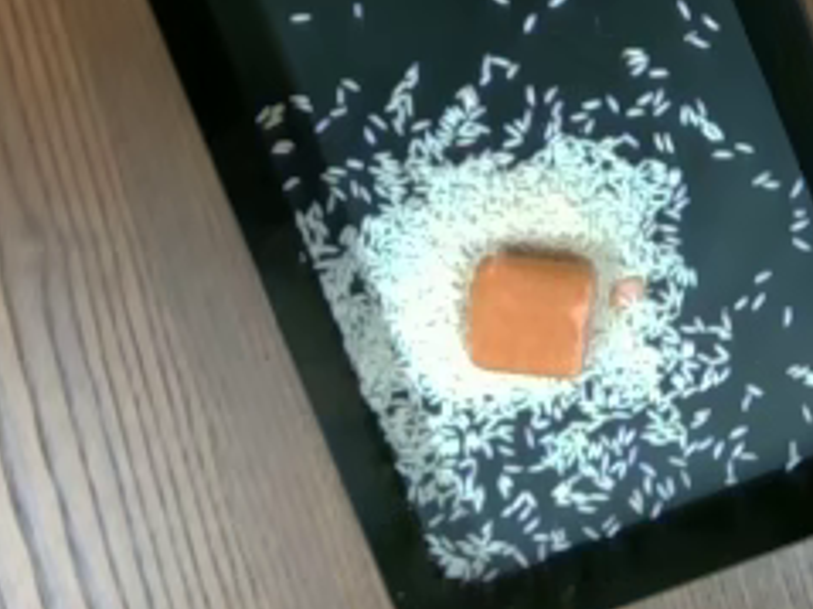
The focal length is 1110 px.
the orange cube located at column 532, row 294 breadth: 0.038 m
